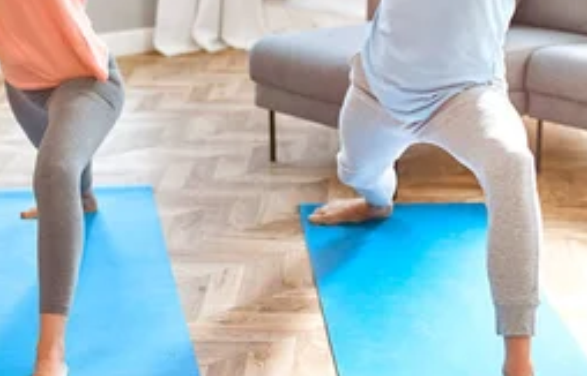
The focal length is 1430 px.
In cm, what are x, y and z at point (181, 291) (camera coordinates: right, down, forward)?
(-28, 26, 362)

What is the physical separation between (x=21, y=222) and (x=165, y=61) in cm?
241

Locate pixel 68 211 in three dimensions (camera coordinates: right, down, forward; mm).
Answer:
(-477, 48, 3037)

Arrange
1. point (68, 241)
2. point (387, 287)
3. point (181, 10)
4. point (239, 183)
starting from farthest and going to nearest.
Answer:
point (181, 10)
point (239, 183)
point (387, 287)
point (68, 241)

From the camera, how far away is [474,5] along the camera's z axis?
3035mm

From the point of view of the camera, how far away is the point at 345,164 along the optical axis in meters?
3.72

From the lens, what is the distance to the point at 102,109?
330 cm

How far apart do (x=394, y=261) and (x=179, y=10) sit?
3.02 metres

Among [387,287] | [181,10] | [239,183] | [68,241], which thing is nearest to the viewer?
[68,241]

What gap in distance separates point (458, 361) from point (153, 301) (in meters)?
0.80

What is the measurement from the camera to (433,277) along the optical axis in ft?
12.1

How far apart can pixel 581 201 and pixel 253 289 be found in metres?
1.26

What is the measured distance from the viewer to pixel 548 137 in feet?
17.0

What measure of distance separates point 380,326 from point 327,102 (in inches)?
51.2

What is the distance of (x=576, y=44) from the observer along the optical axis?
15.6ft

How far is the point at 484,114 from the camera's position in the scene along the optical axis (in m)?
3.06

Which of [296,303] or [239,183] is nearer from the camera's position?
[296,303]

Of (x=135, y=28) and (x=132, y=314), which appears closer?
(x=132, y=314)

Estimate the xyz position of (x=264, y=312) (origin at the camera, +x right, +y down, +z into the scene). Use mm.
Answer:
(-70, 303, 3500)

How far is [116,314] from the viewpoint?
3457 mm

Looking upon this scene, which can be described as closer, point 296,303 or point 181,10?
point 296,303

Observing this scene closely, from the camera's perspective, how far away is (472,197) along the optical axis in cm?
440

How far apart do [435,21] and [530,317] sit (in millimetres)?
673
